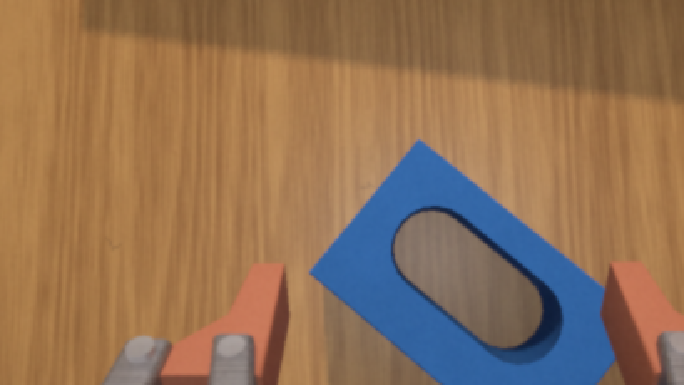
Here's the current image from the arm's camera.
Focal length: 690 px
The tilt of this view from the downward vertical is 7 degrees.
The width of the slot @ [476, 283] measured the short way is 0.022 m.
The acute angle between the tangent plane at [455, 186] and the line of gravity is 90 degrees.
